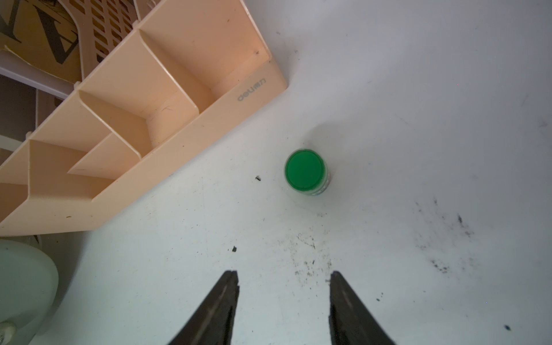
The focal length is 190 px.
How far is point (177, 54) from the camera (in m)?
0.187
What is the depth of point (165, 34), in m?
0.171
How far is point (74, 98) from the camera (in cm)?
18.1
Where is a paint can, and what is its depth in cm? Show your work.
Location: (304, 170)
Edge pixels: (291, 188), (322, 158)
Size in pixels = √((322 - 291)² + (188 - 158)²) = 43 px
Actual size ≈ 3.1 cm
Distance from the camera = focal length × actual size / size in pixels = 190 × 3.1 / 43 = 13.7 cm
